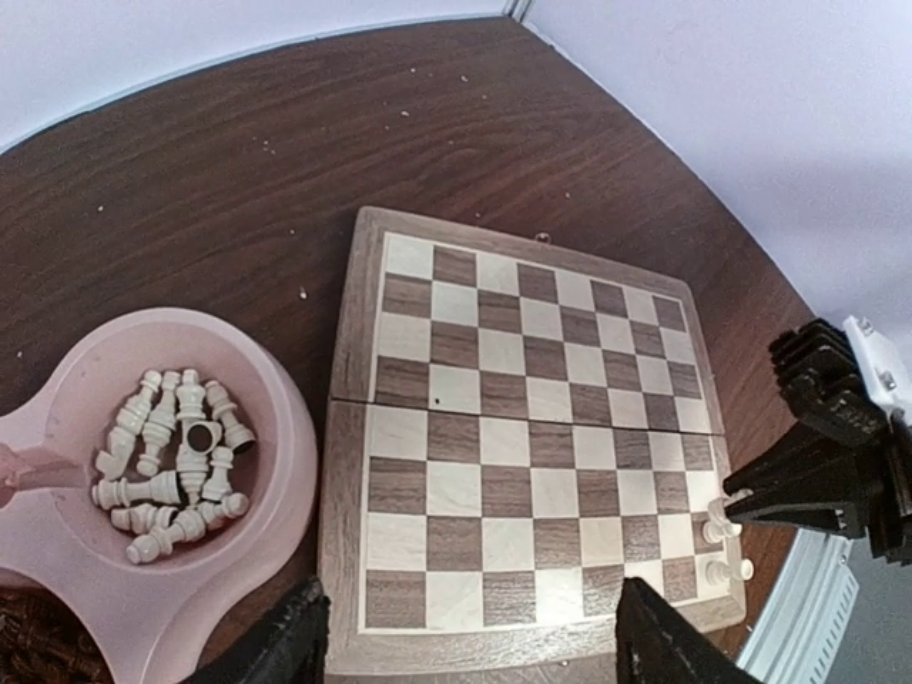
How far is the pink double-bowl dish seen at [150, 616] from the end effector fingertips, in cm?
15.9 cm
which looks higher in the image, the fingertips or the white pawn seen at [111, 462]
the white pawn seen at [111, 462]
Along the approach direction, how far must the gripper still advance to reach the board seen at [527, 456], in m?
0.162 m
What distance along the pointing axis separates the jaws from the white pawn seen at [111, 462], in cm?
9.1 cm
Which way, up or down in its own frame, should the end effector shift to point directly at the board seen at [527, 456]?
down
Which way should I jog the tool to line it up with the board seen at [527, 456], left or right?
right
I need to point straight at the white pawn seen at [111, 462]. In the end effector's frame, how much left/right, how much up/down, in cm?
left: 18.5 cm, down: 4.4 cm
